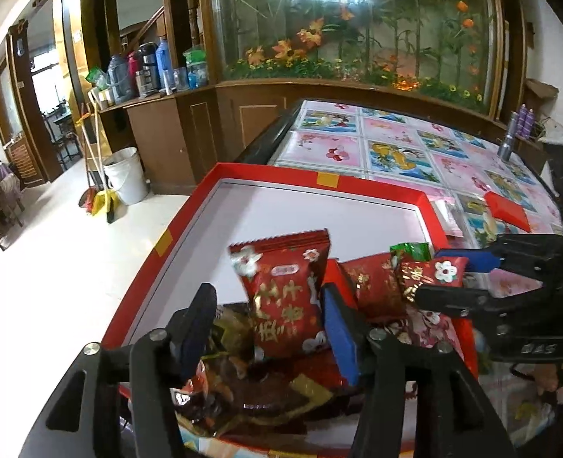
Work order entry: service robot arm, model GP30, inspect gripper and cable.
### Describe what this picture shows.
Black robotic grippers reach into a red-rimmed bin of shiny snack-like packets, beside a long table with a picture-patterned cover in a wood-panelled room.

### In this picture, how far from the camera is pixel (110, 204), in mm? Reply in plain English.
1430 mm from the camera.

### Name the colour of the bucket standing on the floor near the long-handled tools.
The bucket is white.

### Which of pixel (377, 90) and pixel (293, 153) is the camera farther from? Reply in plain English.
Pixel (377, 90) is the more distant one.

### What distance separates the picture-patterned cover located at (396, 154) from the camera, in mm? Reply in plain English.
Roughly 390 mm from the viewpoint.

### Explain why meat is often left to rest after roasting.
Resting lets the juices settle back through the meat, so less runs out when it is carved.

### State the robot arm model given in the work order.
The robot arm model is GP30.

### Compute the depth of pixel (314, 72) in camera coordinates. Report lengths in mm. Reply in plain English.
Pixel (314, 72) sits about 1114 mm away.

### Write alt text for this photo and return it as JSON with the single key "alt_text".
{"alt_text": "Black grippers over a bin of shiny wrapped packets, next to a table with a colourful patterned cover."}

